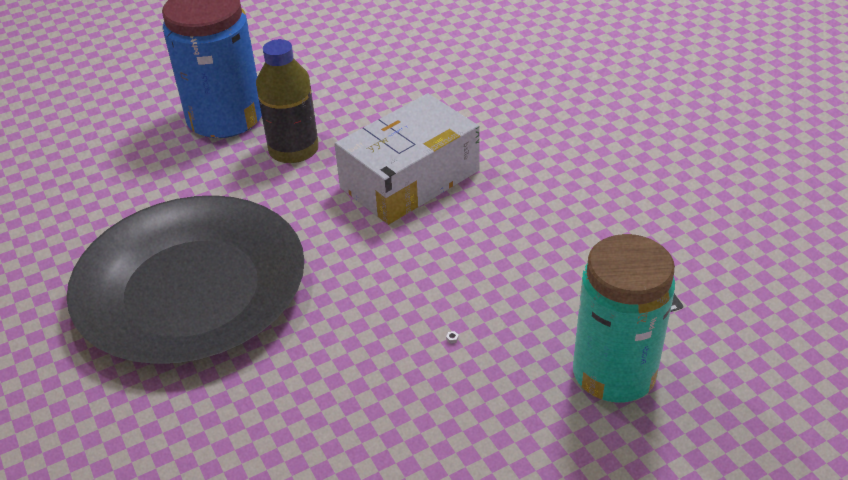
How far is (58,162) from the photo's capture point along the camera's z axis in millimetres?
1075

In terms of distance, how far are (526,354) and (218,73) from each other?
0.451 metres

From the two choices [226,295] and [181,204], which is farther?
[181,204]

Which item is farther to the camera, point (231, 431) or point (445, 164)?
point (445, 164)

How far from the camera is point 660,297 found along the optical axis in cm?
73.1

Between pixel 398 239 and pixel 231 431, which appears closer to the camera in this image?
pixel 231 431

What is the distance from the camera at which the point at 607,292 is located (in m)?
0.729

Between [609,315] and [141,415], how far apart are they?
39.7 centimetres

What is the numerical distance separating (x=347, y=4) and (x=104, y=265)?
54.0 centimetres

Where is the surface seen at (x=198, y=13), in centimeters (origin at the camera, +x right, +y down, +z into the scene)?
(-23.4, -23.5, 101.1)

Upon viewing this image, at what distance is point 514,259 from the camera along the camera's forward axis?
3.081 ft

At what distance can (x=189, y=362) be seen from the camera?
86.0 cm

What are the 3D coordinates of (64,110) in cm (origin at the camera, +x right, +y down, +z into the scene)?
(-42.3, -15.2, 114.7)

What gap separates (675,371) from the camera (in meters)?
0.833

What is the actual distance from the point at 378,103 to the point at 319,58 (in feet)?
0.411

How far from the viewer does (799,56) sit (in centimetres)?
117.4

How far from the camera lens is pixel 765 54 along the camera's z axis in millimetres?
1179
